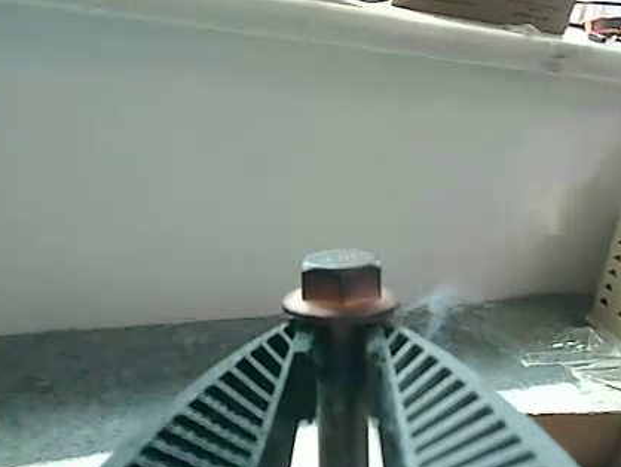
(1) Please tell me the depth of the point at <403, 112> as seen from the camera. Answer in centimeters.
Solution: 55.3 cm.
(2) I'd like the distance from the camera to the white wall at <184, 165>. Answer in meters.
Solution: 0.509 m.
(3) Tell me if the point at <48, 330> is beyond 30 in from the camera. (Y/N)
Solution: N.
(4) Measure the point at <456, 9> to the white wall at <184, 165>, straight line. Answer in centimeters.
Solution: 26.4 cm.
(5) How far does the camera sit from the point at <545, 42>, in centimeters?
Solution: 54.3 cm.
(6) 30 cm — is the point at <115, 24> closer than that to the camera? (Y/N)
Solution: N.
